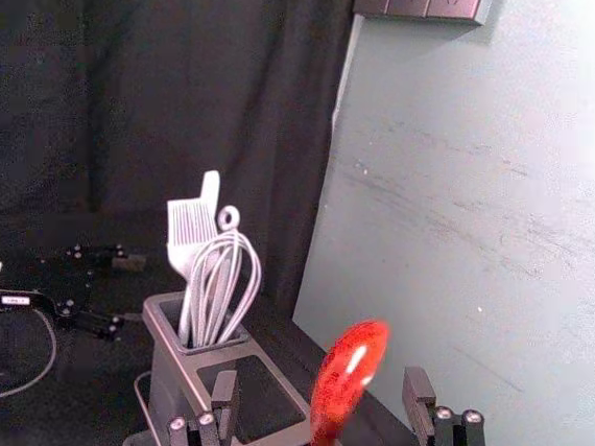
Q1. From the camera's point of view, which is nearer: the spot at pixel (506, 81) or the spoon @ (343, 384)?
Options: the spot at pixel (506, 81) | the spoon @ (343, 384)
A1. the spoon @ (343, 384)

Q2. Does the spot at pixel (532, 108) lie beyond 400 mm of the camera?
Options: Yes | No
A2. Yes

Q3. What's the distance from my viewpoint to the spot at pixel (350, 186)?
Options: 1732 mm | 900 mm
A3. 900 mm

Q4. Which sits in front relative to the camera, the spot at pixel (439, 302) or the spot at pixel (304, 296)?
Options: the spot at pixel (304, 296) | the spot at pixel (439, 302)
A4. the spot at pixel (439, 302)

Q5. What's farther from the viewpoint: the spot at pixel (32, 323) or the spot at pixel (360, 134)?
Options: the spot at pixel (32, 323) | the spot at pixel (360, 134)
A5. the spot at pixel (360, 134)

